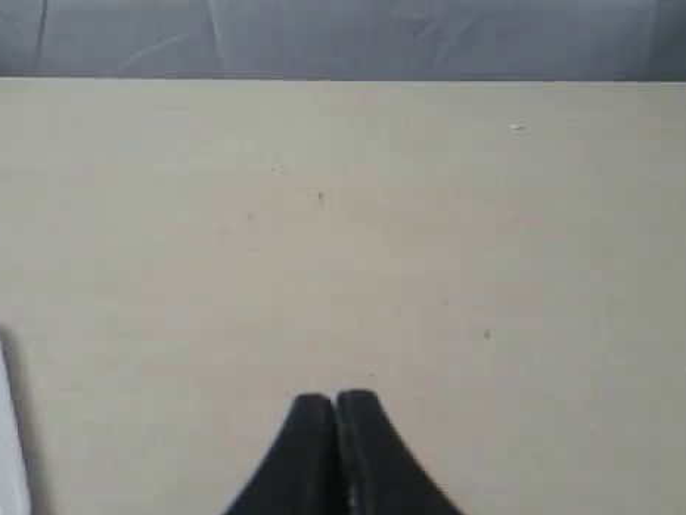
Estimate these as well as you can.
farther from camera (pixel (447, 436) vs pixel (99, 194))	pixel (99, 194)
nearer of pixel (359, 185) and pixel (255, 399)	pixel (255, 399)
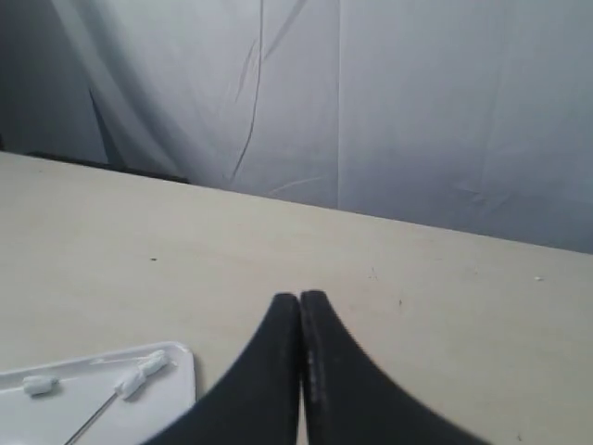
farther from camera (pixel (41, 333) vs pixel (533, 125))	pixel (533, 125)
nearer of pixel (498, 362) and pixel (162, 60)	pixel (498, 362)
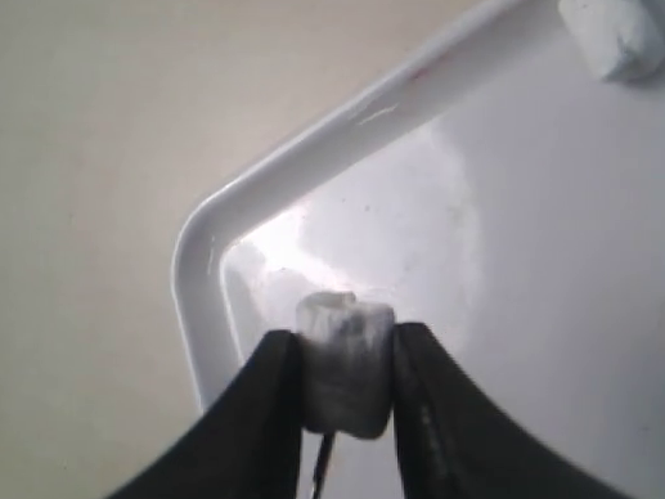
farther from camera (pixel (4, 345) vs pixel (310, 100))	pixel (4, 345)
nearer of pixel (441, 426) and pixel (136, 389)	pixel (441, 426)
